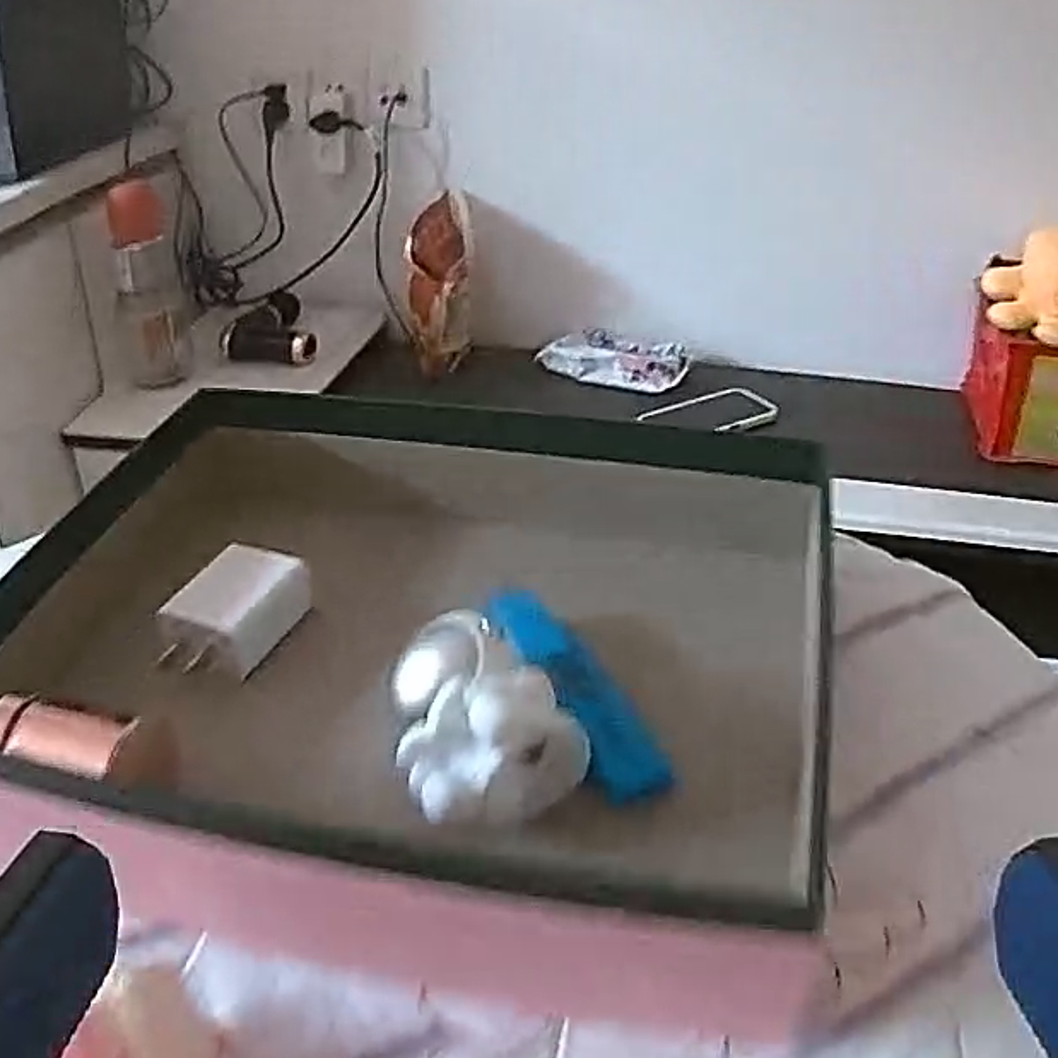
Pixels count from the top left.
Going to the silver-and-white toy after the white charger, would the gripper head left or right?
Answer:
right
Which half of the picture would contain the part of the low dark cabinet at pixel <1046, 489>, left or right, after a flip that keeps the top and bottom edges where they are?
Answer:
left
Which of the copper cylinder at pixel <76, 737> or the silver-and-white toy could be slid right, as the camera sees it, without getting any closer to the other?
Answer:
the silver-and-white toy
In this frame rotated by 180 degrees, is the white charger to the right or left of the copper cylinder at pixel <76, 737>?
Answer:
left
